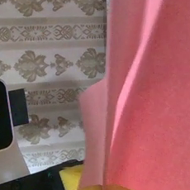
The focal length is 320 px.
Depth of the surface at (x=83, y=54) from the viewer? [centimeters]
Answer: 72.6cm
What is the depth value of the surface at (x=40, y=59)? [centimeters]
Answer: 70.5cm
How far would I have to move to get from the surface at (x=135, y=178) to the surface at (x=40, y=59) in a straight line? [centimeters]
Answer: 60.7cm
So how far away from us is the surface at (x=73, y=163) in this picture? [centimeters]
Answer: 19.0cm
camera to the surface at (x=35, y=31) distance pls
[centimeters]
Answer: 69.5cm
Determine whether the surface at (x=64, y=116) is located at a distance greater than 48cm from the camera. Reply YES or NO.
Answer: YES
